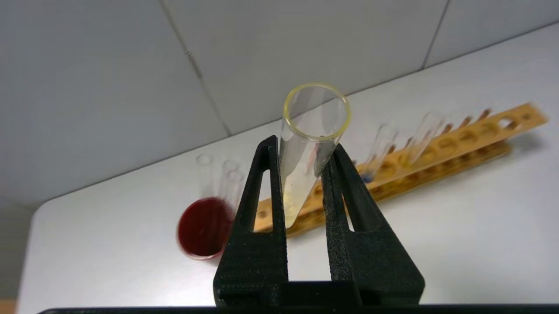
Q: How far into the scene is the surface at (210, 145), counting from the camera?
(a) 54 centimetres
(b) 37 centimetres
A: (a)
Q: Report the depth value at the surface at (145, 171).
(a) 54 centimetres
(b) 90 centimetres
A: (a)
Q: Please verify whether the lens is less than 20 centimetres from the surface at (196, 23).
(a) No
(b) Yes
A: (a)
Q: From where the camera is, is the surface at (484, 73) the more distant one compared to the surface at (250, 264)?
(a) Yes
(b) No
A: (a)
